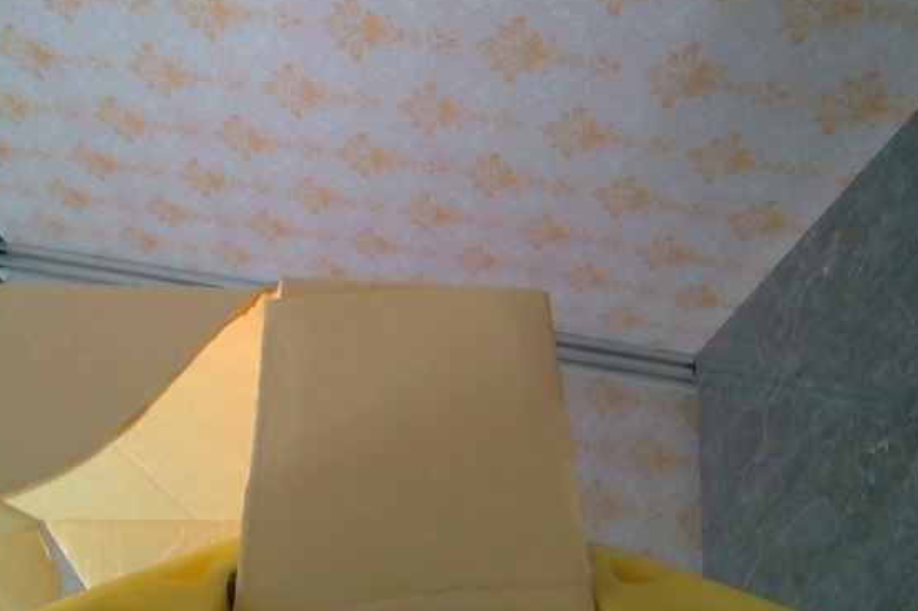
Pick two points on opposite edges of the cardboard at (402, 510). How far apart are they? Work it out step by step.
Physical size ≈ 3.9 cm
Endpoints: (246, 510), (578, 510)
Size in pixels = 578 − 246 = 332 px
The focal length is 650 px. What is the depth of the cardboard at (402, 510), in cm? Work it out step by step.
Distance = focal length × physical size ÷ size in pixels = 650 × 3.9 ÷ 332 = 7.6 cm
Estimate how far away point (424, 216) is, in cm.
68.9
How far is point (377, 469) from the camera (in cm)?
7.9
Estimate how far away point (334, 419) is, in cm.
8.2
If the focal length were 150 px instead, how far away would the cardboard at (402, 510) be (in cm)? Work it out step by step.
Distance = focal length × physical size ÷ size in pixels = 150 × 3.9 ÷ 332 = 1.8 cm
